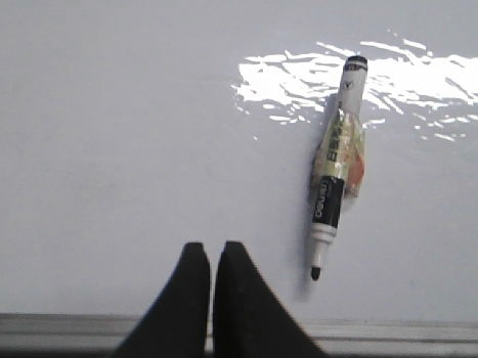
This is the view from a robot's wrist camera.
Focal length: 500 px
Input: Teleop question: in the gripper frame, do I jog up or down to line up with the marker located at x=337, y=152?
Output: Down.
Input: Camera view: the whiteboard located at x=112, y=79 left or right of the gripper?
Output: Left.
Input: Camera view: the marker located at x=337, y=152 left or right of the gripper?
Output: Right.
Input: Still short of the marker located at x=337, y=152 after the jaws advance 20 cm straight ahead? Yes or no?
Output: No.
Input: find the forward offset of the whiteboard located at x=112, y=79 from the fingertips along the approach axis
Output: Approximately 227 mm.
